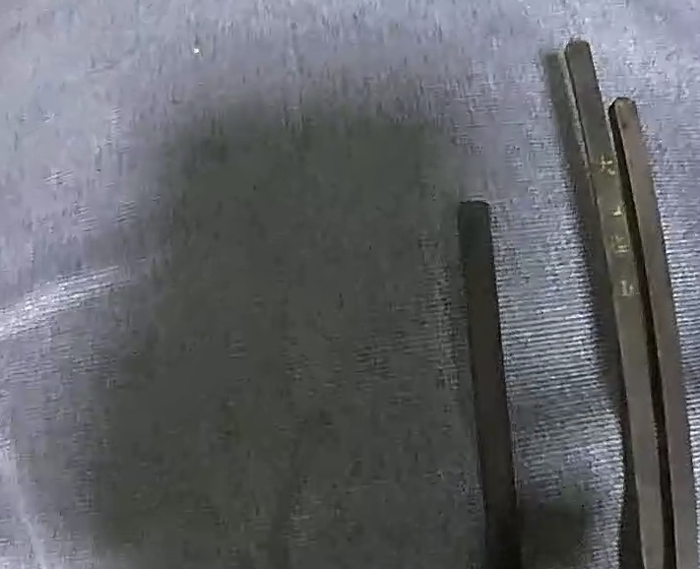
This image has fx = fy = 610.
Compute the depth of pixel (x=184, y=36) in camera coordinates. I need it in centimeters.
about 16.7 cm

Need depth of pixel (x=417, y=333) from the camera. I need it in centimeters.
about 13.3 cm

Depth of the grey cloth at pixel (x=204, y=153) from the viewer? I need it in centimeters.
about 15.3 cm

